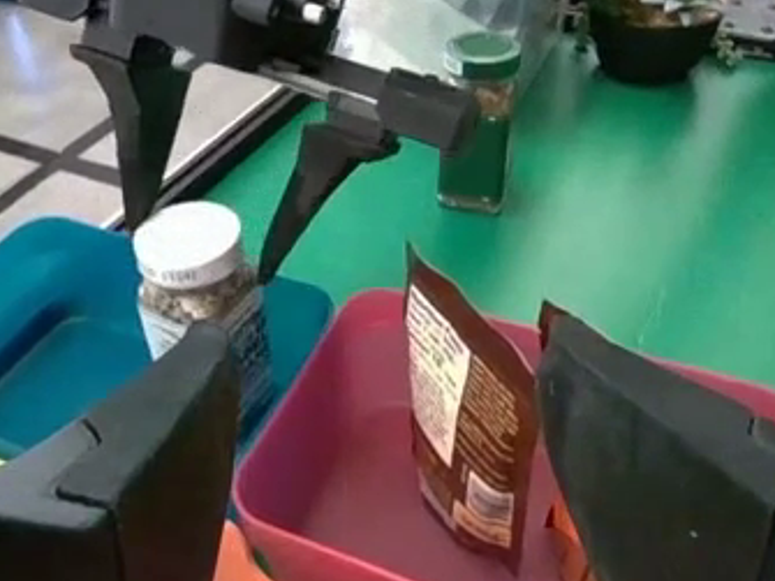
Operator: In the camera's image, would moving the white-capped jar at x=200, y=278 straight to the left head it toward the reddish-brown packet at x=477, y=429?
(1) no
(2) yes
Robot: (1)
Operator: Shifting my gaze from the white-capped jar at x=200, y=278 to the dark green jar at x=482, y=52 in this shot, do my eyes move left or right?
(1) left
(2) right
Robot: (2)
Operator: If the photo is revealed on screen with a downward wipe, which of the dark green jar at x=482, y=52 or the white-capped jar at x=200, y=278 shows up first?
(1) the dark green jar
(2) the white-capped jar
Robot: (1)
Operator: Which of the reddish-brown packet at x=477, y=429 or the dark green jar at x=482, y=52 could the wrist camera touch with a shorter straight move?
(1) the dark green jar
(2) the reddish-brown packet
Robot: (2)
